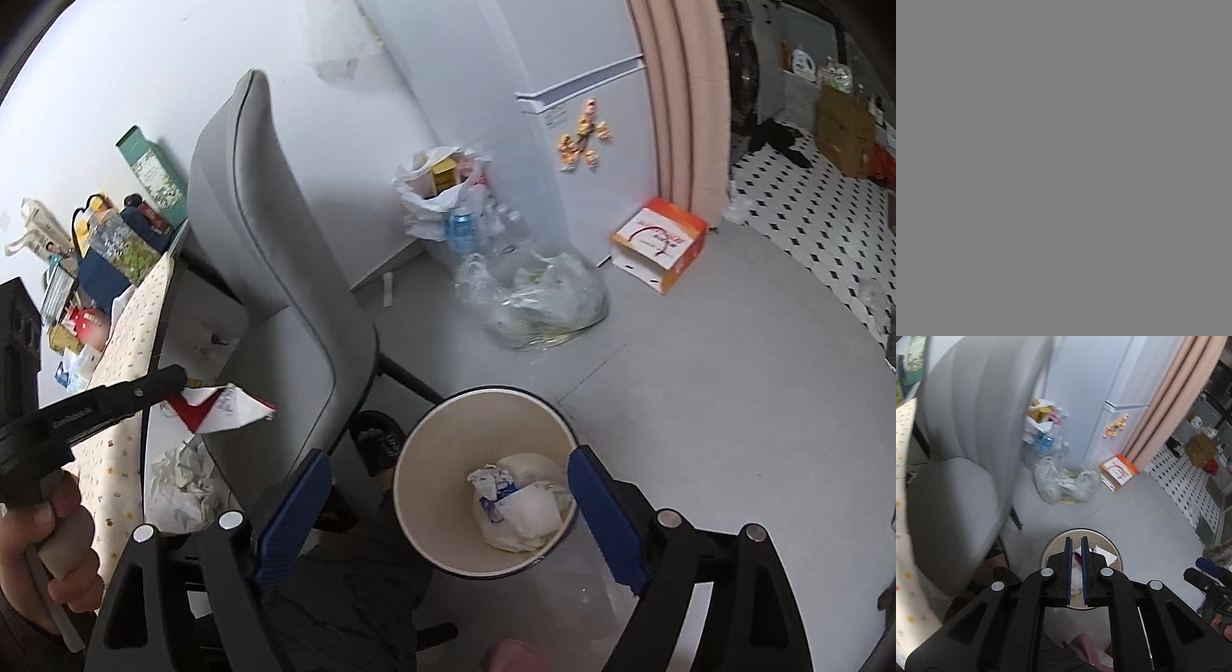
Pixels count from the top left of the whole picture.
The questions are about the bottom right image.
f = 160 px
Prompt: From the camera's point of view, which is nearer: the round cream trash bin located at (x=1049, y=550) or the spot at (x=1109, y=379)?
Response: the round cream trash bin located at (x=1049, y=550)

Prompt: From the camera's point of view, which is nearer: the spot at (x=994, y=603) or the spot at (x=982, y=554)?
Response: the spot at (x=994, y=603)

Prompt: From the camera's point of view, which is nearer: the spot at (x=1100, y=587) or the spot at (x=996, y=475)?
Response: the spot at (x=1100, y=587)

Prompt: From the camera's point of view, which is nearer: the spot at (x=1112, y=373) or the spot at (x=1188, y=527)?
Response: the spot at (x=1112, y=373)

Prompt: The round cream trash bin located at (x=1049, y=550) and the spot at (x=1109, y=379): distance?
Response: 723 millimeters

